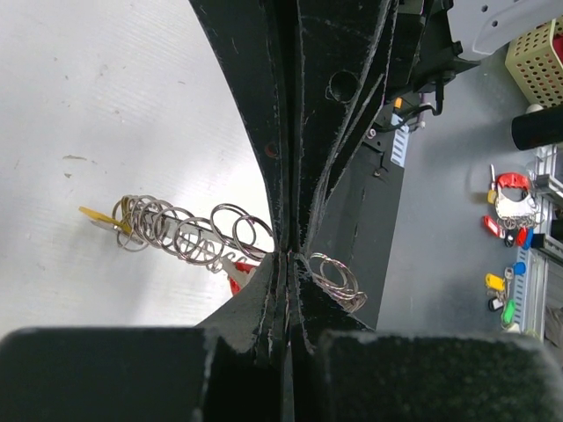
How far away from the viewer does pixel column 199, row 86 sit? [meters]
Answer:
0.398 m
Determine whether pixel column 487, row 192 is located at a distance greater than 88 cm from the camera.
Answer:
no
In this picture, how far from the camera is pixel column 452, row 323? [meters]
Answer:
0.579 m
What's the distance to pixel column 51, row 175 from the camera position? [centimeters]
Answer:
32.2 cm
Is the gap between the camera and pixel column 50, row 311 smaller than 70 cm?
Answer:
yes
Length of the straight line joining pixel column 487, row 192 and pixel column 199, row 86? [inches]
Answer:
20.8 in
